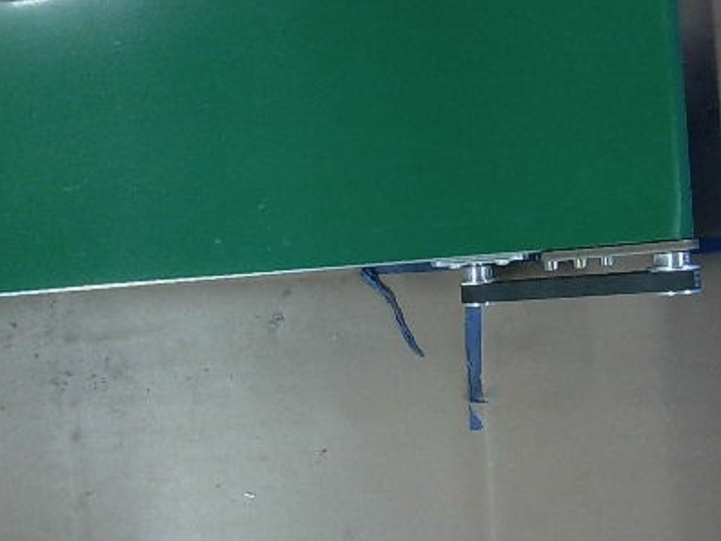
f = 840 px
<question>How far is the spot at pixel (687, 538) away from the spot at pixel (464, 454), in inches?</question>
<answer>I get 5.6 in.</answer>
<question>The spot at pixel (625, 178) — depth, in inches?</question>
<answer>Close to 16.3 in.</answer>
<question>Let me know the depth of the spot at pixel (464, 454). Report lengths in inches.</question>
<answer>The camera is 19.7 in from the spot at pixel (464, 454).</answer>
